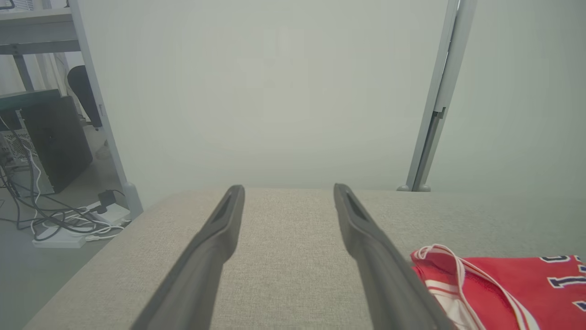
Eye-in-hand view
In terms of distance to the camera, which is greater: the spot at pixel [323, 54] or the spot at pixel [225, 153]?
the spot at pixel [225, 153]
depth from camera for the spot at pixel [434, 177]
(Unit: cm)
~76.0 cm
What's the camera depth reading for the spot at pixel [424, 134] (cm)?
~69.7 cm
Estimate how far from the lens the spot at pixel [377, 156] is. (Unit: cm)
~72.6 cm
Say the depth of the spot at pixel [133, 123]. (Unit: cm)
~68.8 cm
